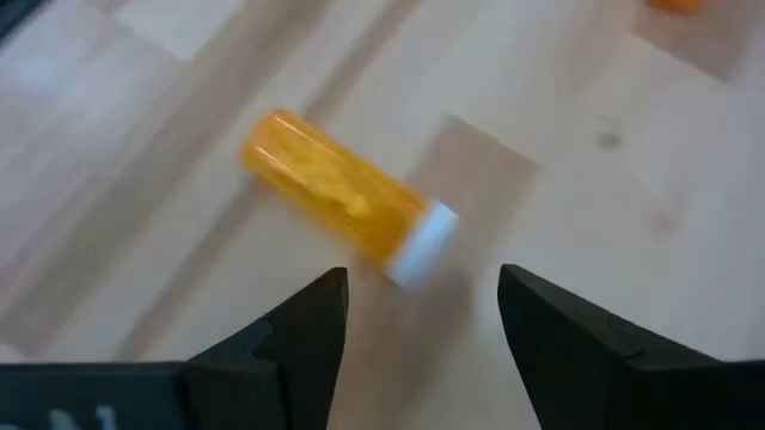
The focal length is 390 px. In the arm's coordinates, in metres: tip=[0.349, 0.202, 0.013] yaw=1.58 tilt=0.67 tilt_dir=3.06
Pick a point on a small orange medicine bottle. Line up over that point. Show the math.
Small orange medicine bottle: at (399, 226)
Where the gripper would land: (415, 289)
Error right in the image ≈ -0.007 m
Error up in the image ≈ 0.016 m
Image right, in the arm's axes = (cos(yaw), sin(yaw)) = (cos(1.58), sin(1.58)) = (-0.009, 1.000)
Image up, in the arm's axes = (-sin(yaw), cos(yaw)) = (-1.000, -0.009)
Move = error right × image right + error up × image up = -0.007 × (-0.009, 1.000) + 0.016 × (-1.000, -0.009) = (-0.016, -0.007) m
Goal = tip + move = (0.349, 0.202) + (-0.016, -0.007) = (0.333, 0.195) m
Length of the move = √((-0.016)² + (-0.007)²) = 0.017 m
Already lined up (within 0.02 m)? 0.017 < 0.02, so yes
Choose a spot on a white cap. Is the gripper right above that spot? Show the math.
White cap: at (426, 240)
Where the gripper would land: (415, 289)
Error right in the image ≈ 0.000 m
Error up in the image ≈ 0.012 m
Image right, in the arm's axes = (cos(yaw), sin(yaw)) = (cos(1.58), sin(1.58)) = (-0.009, 1.000)
Image up, in the arm's axes = (-sin(yaw), cos(yaw)) = (-1.000, -0.009)
Move = error right × image right + error up × image up = 0.000 × (-0.009, 1.000) + 0.012 × (-1.000, -0.009) = (-0.012, 0.000) m
Goal = tip + move = (0.349, 0.202) + (-0.012, 0.000) = (0.337, 0.202) m
Length of the move = √((-0.012)² + 0.000²) = 0.012 m
Lined up (within 0.02 m)? 0.012 < 0.02, so yes
